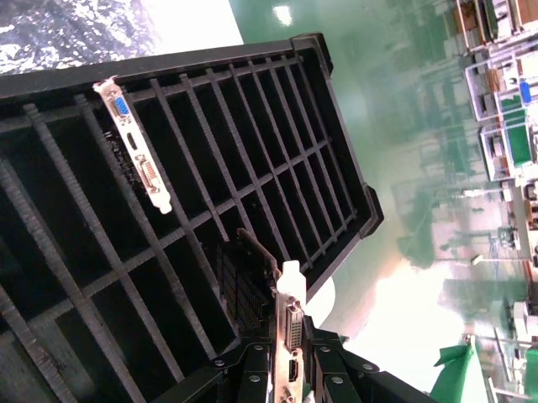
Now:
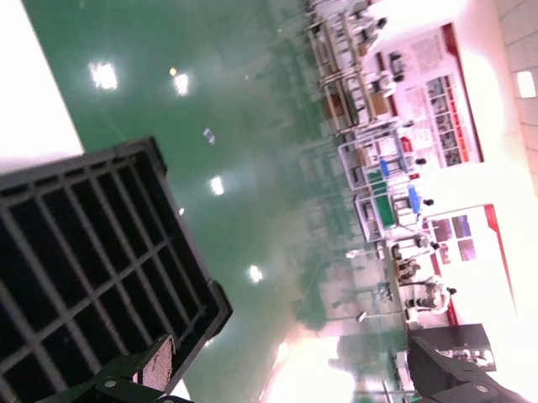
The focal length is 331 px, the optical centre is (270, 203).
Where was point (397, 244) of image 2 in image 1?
[532, 183]
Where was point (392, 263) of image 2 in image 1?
[523, 204]
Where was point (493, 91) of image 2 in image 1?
out of view
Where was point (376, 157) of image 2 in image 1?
[515, 79]
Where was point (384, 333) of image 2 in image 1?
[501, 280]
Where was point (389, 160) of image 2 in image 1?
[533, 83]
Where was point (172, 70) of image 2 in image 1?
out of view
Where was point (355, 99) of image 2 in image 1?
[495, 5]
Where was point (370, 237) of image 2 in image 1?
[495, 175]
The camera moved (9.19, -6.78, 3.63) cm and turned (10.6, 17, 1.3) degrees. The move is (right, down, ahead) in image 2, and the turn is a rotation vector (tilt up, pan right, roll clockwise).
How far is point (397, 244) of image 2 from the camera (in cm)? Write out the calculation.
Same point in image 1: (532, 183)
Lens distortion: small
Corrected for the turn = (532, 183) rotated by (-10.6, -17, -1.3) degrees = (400, 239)
Parallax in y = 239 - 244 = -5 px, too small to triangulate
Depth by eye ≈ 482.3 cm
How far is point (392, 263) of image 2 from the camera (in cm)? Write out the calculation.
Same point in image 1: (523, 204)
Lens distortion: small
Corrected for the turn = (523, 204) rotated by (-10.6, -17, -1.3) degrees = (396, 257)
Parallax in y = 257 - 263 = -6 px, too small to triangulate
Depth by eye ≈ 464.5 cm
